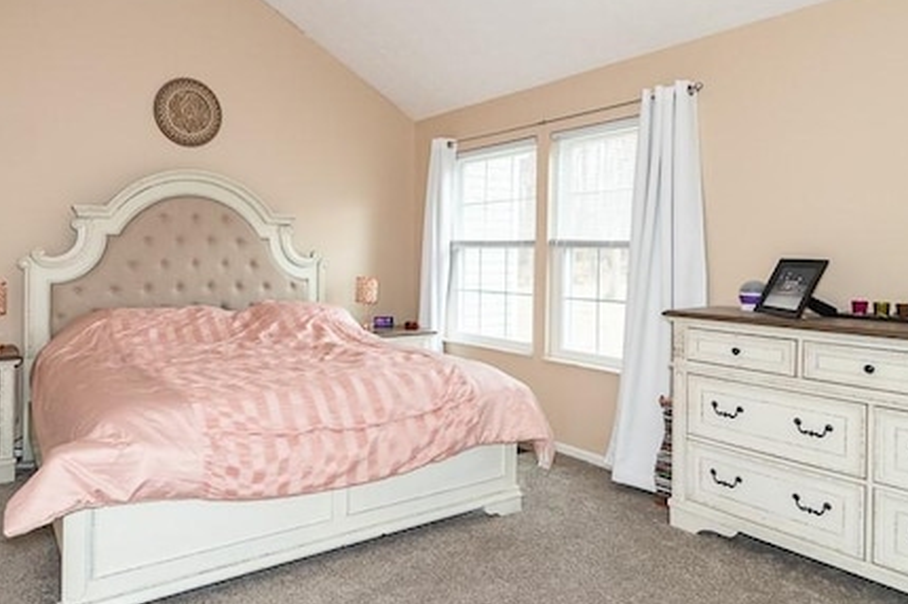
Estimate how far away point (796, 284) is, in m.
3.000
